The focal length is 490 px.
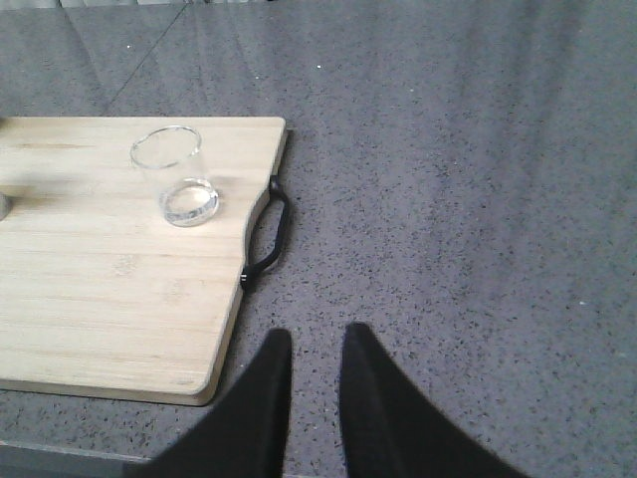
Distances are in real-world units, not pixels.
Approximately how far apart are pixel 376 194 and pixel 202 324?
0.176 metres

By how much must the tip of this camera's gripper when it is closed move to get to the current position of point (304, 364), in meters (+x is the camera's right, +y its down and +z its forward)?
(-0.012, 0.052, 0.181)

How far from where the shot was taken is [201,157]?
351 millimetres

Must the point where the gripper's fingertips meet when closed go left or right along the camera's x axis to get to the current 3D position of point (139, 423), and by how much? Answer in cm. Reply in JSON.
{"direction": "left", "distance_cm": 10.5}

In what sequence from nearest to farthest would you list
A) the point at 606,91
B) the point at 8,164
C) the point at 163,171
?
the point at 163,171 → the point at 8,164 → the point at 606,91

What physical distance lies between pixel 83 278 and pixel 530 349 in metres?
0.297

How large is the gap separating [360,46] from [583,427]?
466 mm

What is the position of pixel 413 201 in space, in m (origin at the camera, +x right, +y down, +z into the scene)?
(0.073, -0.021, 0.391)

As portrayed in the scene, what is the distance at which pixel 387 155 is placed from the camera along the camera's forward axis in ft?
1.426

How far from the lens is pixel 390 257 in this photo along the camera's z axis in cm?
35.2

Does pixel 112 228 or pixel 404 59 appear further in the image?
pixel 404 59

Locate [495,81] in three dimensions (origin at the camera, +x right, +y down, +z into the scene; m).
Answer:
(0.178, -0.151, 0.505)

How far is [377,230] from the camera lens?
372mm

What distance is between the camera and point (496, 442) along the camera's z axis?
25.8 cm

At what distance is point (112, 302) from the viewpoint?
324 millimetres

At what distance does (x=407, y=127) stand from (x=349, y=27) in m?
0.232

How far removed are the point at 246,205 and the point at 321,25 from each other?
0.357m

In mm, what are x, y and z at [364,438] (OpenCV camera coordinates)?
(7, 36, 85)

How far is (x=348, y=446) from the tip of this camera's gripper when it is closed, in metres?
0.019

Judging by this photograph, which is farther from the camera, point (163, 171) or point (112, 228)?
point (112, 228)

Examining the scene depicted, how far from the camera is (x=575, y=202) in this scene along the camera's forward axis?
37.5 centimetres

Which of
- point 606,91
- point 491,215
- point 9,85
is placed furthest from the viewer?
point 9,85

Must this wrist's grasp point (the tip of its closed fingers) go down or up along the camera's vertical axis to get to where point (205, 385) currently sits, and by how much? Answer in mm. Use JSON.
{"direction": "down", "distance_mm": 57}

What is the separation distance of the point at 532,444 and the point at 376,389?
0.216m

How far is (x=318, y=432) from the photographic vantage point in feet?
0.884

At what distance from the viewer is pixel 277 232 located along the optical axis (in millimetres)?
365

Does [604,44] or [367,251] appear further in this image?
[604,44]
